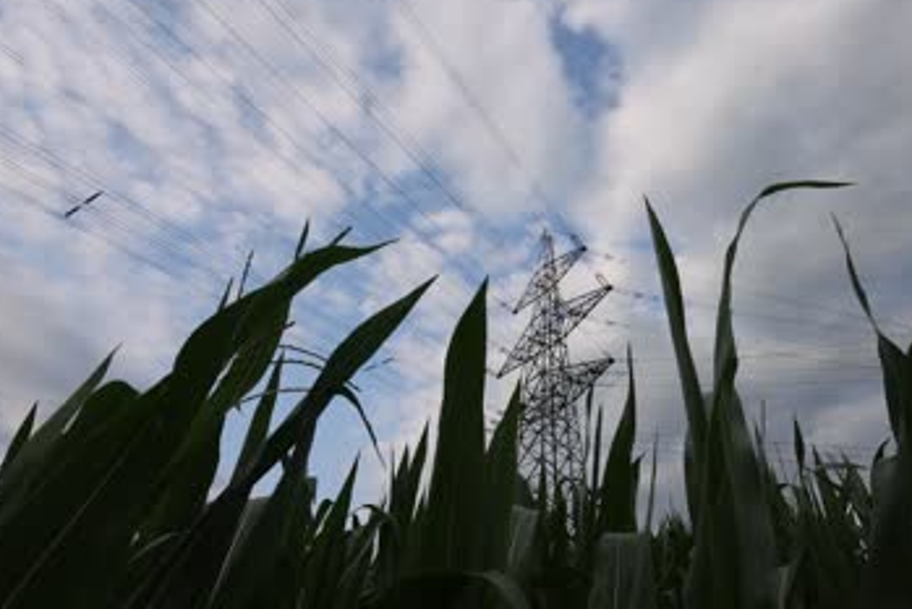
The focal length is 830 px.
1. Could you tell me whether the green leaf at x=461, y=453 would fit into a gap 0.04 metres wide?
No
2. Need depth of the green leaf at x=461, y=453 from the camera. Measure in meters.
1.30
